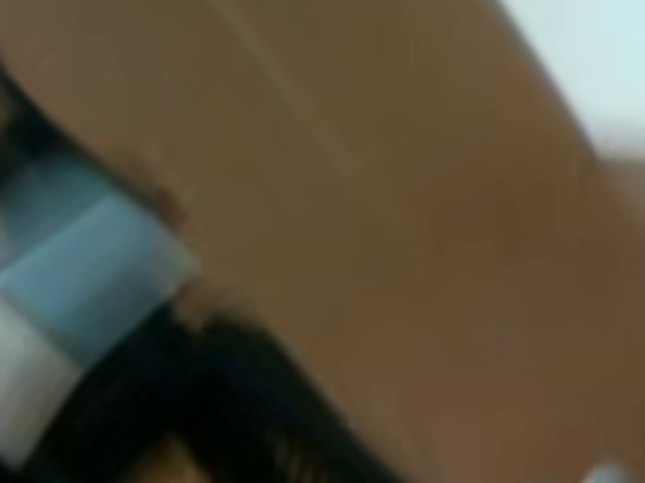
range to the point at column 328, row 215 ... 990 millimeters
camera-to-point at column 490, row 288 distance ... 875 millimeters
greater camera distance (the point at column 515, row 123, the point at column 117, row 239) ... the point at column 515, row 123
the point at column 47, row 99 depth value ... 934 millimeters
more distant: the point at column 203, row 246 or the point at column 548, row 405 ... the point at column 203, row 246
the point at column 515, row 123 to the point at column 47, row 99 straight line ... 436 millimeters
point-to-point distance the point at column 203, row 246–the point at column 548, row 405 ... 426 millimeters
